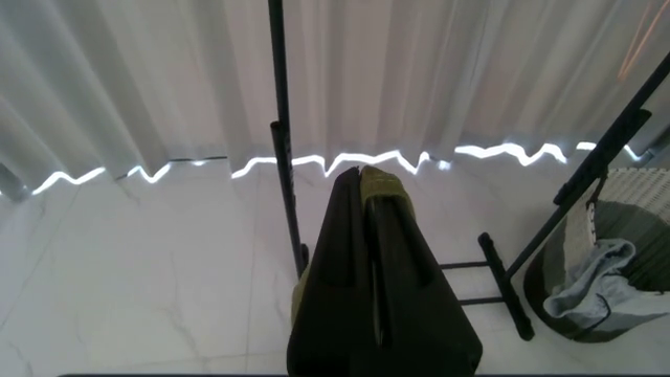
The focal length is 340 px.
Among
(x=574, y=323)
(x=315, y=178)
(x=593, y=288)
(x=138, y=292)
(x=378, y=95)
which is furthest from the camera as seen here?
(x=315, y=178)

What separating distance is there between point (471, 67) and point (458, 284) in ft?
2.660

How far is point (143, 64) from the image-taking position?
1.218m

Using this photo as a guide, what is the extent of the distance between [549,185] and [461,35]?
2.717 ft

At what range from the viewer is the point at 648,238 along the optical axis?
1092 mm

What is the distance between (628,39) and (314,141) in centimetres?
127.3

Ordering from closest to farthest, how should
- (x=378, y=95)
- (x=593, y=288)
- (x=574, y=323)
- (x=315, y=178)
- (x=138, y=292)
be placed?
(x=593, y=288)
(x=574, y=323)
(x=138, y=292)
(x=378, y=95)
(x=315, y=178)

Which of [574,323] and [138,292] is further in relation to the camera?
[138,292]

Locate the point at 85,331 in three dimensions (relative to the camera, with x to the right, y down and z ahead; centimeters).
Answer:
(-80.9, 45.5, 109.3)

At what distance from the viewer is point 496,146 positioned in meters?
1.676

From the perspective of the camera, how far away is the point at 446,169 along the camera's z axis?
1613 mm

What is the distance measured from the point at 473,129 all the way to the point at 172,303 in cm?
144.4

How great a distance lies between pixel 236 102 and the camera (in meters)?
1.351

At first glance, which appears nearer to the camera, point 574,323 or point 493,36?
point 574,323

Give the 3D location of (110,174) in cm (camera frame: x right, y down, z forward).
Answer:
(-95.9, -7.2, 144.5)

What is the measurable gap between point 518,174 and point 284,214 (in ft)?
3.620

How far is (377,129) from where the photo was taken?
1511 millimetres

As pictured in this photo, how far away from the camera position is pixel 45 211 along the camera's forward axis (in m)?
1.381

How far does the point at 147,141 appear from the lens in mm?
1439

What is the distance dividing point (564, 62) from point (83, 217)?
203.1cm

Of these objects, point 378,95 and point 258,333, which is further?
point 378,95

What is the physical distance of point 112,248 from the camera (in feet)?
4.217

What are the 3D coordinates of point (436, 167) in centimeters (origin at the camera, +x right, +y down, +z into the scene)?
(48.2, -11.4, 161.7)
